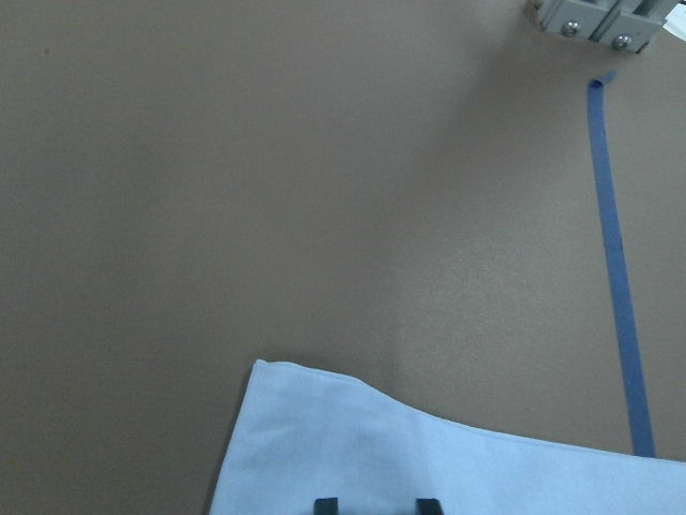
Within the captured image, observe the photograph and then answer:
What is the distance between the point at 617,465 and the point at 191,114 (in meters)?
0.232

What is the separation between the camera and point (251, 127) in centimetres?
23.2

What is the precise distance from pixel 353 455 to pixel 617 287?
146 millimetres

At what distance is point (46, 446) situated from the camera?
0.163 metres

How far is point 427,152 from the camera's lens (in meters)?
0.244

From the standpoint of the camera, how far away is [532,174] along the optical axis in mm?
250

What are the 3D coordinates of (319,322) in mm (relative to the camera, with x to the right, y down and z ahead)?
(-9, 25, 198)

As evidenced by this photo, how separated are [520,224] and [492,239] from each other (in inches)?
0.70

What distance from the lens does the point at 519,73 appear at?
27.9 cm

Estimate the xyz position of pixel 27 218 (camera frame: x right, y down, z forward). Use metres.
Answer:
(-0.124, -0.016, 0.194)

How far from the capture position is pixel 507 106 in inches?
10.48

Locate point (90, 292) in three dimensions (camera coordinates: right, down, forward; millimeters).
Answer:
(-95, 12, 187)

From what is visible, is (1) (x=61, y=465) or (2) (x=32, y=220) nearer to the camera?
(1) (x=61, y=465)

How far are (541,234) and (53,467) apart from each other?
0.217 meters

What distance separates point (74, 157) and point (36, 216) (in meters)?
0.030

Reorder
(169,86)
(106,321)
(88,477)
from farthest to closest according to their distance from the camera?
1. (169,86)
2. (106,321)
3. (88,477)

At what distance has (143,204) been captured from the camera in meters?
0.206

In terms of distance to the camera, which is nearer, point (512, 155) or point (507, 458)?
point (507, 458)

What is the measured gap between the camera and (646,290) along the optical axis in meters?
0.233

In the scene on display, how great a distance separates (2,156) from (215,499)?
0.161 meters

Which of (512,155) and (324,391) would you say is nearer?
(324,391)

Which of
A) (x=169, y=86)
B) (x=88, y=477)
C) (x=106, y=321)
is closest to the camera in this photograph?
(x=88, y=477)

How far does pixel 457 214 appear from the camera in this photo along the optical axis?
0.760 ft
